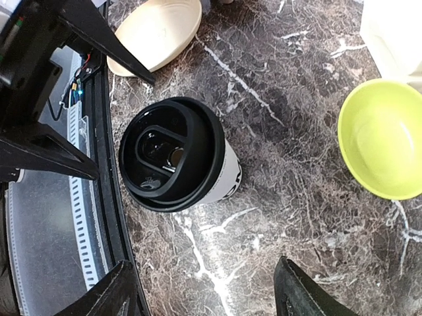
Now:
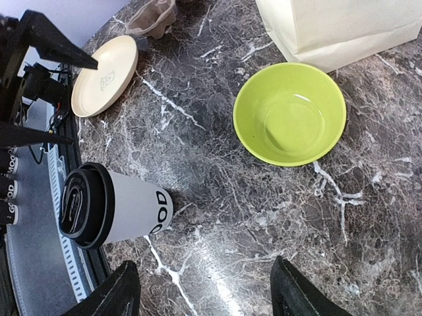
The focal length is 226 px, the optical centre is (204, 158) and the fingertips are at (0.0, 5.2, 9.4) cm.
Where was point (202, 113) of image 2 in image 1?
[281, 105]
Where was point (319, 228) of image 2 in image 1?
[382, 258]
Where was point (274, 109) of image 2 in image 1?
[369, 126]
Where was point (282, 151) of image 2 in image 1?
[369, 173]
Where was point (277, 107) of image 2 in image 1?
[373, 126]
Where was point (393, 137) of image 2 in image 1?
out of view
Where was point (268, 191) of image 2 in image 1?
[343, 211]
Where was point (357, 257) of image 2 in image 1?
[405, 291]
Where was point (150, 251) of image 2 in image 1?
[191, 252]
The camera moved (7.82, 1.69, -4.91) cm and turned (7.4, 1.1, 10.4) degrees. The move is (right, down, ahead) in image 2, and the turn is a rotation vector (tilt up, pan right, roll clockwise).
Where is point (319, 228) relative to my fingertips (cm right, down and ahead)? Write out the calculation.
Same point in image 1: (382, 258)
Lens distortion: too large to triangulate
Depth by eye ~ 20.8 cm
Right of the camera ~ 12.0 cm
Down from the camera ~ 7.3 cm
Offset = (right, down, depth) - fingertips = (12.0, 7.3, 20.8) - (0.0, 5.2, 9.4) = (12.0, 2.1, 11.4) cm
Between the fingers? no
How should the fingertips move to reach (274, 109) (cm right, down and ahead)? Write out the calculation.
Same point in image 1: (369, 126)
Lens distortion: too large to triangulate
Depth by eye ~ 25.2 cm
Right of the camera ~ 8.2 cm
Down from the camera ~ -5.7 cm
Offset = (right, down, depth) - fingertips = (8.2, -5.7, 25.2) - (0.0, 5.2, 9.4) = (8.2, -10.9, 15.8) cm
Between the fingers? no
